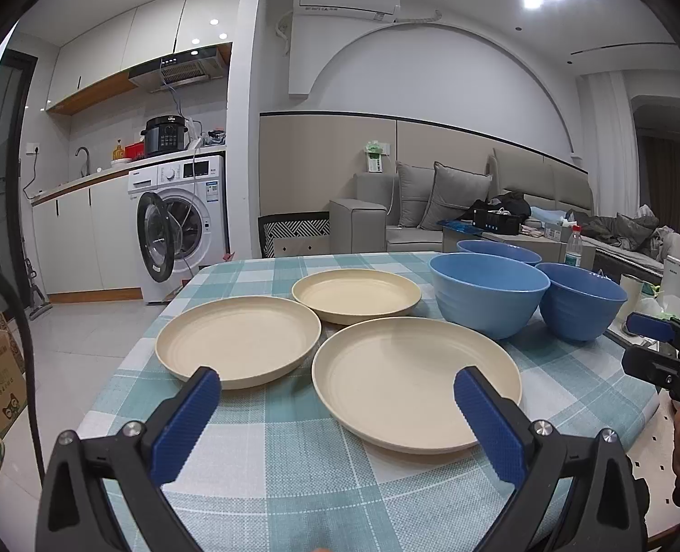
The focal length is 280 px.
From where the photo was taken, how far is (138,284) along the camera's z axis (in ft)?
4.92

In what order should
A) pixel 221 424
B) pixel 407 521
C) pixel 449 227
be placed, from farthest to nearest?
1. pixel 449 227
2. pixel 221 424
3. pixel 407 521

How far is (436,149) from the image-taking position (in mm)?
2032

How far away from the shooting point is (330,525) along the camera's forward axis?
116mm

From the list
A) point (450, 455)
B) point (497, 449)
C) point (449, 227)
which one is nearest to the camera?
point (497, 449)

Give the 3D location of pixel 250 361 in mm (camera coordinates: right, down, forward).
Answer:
(-99, 93, 285)

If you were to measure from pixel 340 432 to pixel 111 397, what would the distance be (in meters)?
0.24

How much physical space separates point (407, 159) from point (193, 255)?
66.55 inches

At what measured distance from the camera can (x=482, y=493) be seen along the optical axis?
12.6 cm

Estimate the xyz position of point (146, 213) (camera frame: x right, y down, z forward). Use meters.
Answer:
(-1.060, -0.356, 1.241)

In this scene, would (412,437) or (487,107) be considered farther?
(487,107)

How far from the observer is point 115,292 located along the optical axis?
1.48 metres

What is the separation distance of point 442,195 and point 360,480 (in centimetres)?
173.8

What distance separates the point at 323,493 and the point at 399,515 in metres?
0.05

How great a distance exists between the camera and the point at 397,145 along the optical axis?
1985mm

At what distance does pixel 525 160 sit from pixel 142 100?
135.79 inches

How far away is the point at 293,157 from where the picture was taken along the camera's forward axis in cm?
190.4

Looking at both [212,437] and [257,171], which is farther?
[257,171]

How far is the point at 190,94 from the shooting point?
1.62 meters

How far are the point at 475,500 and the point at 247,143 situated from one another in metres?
1.61

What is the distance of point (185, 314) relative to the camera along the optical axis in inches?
13.14

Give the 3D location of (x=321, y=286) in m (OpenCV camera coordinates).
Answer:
(-0.032, 0.019, 0.486)

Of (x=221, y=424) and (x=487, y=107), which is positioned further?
(x=487, y=107)
